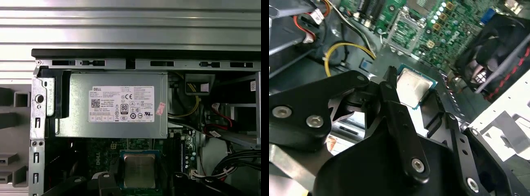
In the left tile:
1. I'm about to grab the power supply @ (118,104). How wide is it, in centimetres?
7.9
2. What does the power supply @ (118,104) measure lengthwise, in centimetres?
11.6
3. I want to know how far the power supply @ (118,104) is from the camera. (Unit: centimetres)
19.2
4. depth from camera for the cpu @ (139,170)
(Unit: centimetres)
15.0
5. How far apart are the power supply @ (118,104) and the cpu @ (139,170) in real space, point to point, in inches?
3.0
